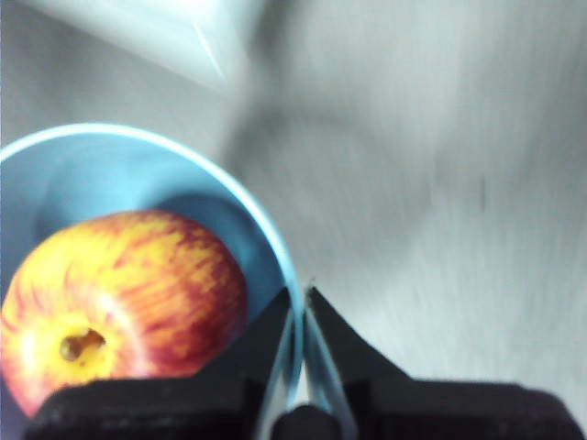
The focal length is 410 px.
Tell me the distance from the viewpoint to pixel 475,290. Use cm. approximately 21.6 centimetres
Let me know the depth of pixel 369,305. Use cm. approximately 22.8 centimetres
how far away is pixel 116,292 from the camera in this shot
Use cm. approximately 11.4 centimetres
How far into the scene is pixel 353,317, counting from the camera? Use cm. approximately 23.0 centimetres
